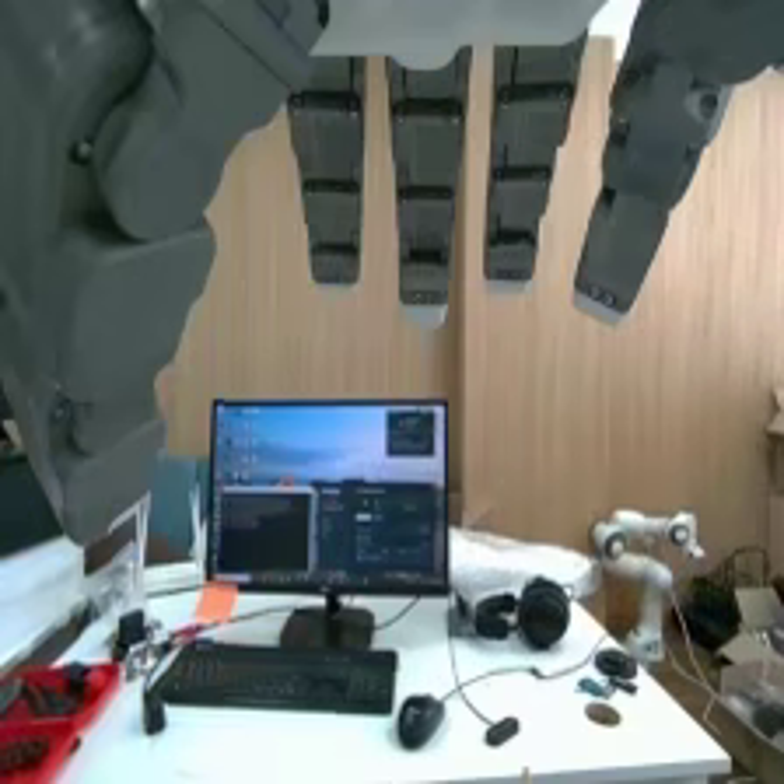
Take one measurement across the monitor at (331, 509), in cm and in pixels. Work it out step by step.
Physical size ~ 52.7 cm
Edges: (211, 509), (446, 509)
Apparent size = 446 - 211 = 235 px
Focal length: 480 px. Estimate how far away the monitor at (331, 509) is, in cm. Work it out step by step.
Distance from the camera = focal length * physical size / apparent size = 480 * 52.7 / 235 = 107.6 cm
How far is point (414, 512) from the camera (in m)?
1.06
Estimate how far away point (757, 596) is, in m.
2.28
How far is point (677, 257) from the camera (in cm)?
285.4
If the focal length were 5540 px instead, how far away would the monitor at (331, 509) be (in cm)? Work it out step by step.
Distance from the camera = focal length * physical size / apparent size = 5540 * 52.7 / 235 = 1242.4 cm
